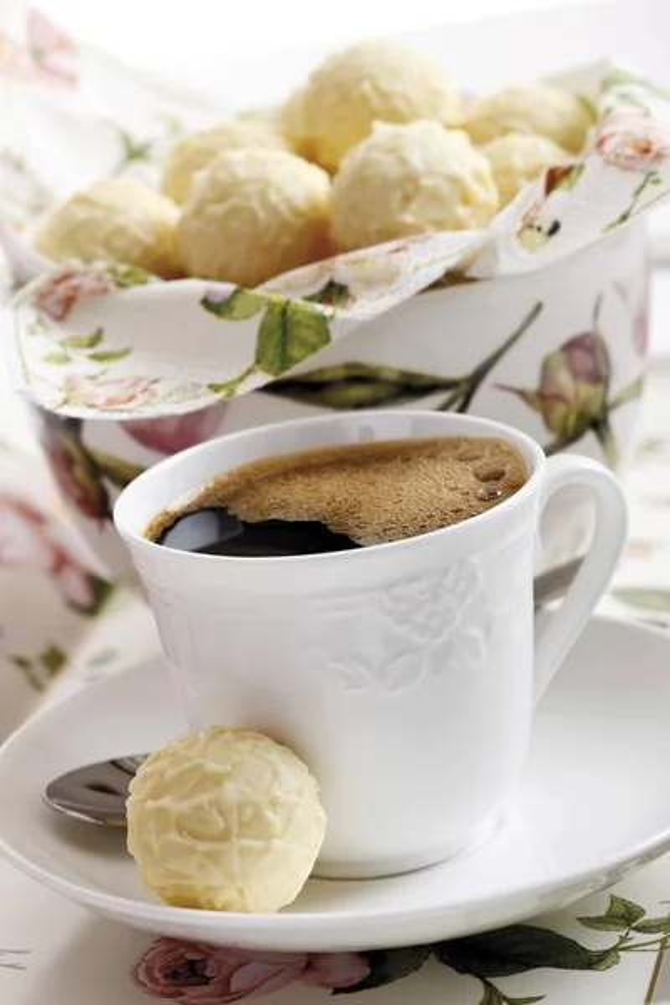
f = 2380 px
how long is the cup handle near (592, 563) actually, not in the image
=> 0.045 meters
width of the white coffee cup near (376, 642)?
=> 0.080 meters
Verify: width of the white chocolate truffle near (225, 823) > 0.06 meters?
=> nope
